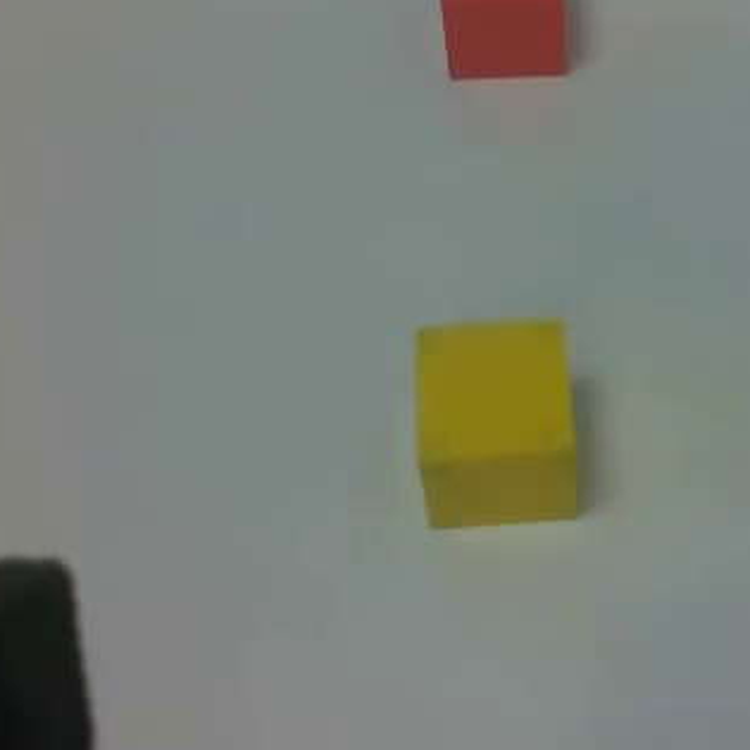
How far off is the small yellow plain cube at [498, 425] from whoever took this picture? 37.3 cm
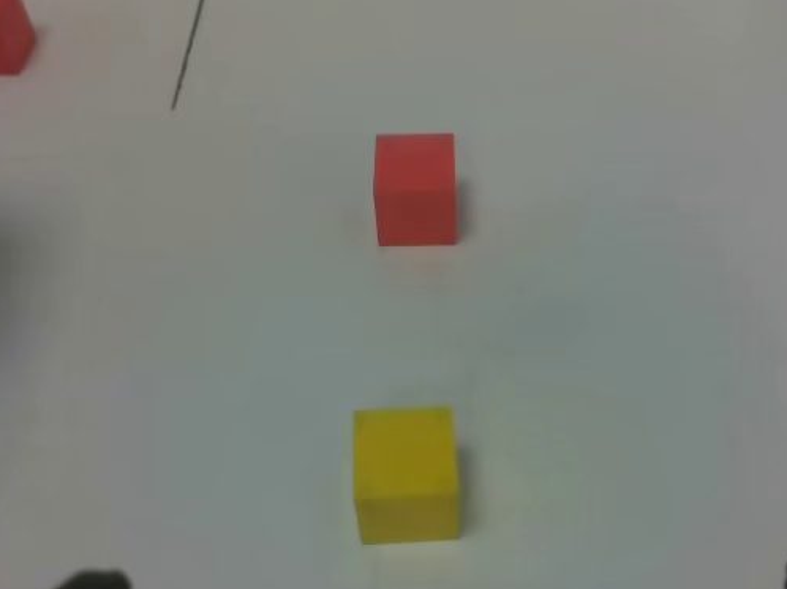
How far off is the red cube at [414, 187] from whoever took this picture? 46.5 cm
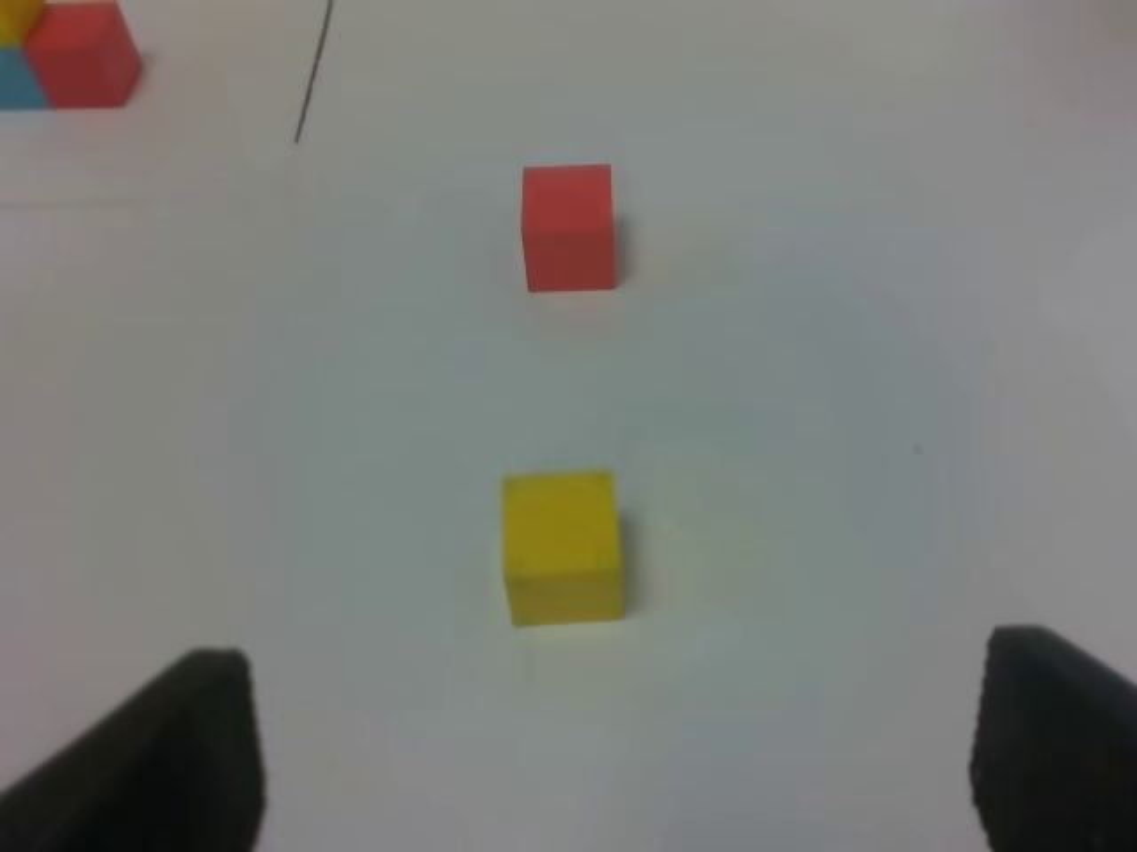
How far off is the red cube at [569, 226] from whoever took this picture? 46.6 cm
